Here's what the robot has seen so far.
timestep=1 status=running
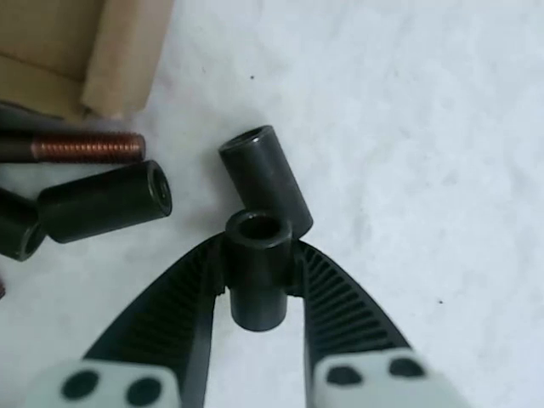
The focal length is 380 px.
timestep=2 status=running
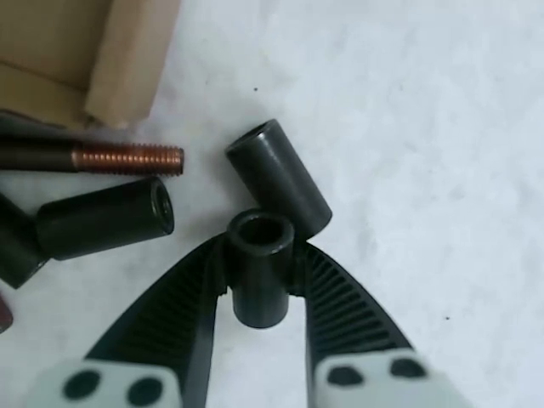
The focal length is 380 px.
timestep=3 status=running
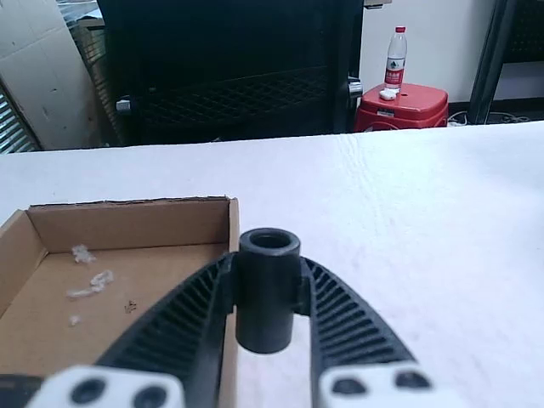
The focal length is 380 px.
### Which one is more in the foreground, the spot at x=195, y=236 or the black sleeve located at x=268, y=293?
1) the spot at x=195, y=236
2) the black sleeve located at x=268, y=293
2

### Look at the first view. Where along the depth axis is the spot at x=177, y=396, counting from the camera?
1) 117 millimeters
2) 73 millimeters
2

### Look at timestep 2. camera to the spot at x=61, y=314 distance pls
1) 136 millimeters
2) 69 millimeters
1

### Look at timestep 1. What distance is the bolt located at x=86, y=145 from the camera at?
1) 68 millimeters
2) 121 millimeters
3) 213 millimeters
2

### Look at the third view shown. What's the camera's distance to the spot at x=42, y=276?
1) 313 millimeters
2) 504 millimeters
1

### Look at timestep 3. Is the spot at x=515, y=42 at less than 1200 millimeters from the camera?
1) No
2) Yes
1

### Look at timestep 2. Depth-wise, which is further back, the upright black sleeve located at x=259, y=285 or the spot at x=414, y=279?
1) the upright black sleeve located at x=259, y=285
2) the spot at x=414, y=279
2

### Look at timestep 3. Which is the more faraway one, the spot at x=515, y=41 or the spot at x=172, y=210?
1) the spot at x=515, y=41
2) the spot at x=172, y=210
1

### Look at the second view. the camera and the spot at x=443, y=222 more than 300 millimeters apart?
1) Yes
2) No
2

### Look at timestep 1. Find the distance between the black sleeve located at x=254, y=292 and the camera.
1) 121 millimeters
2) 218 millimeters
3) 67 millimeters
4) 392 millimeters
1

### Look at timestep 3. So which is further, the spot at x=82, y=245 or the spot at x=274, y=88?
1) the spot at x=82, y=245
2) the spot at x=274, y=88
2

